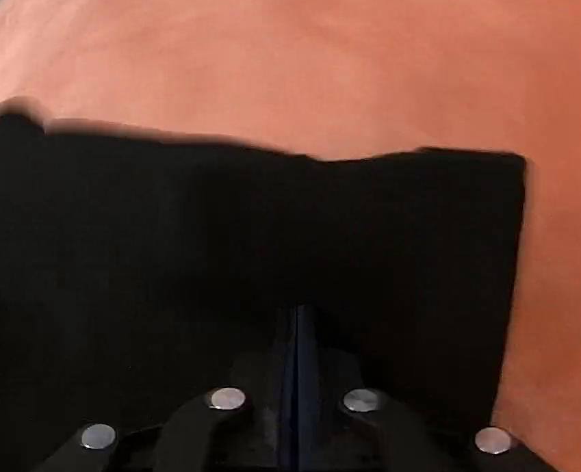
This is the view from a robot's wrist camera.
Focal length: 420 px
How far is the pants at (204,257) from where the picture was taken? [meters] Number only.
0.165
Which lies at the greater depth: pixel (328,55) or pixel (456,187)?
pixel (328,55)
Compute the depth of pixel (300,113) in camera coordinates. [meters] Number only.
0.188
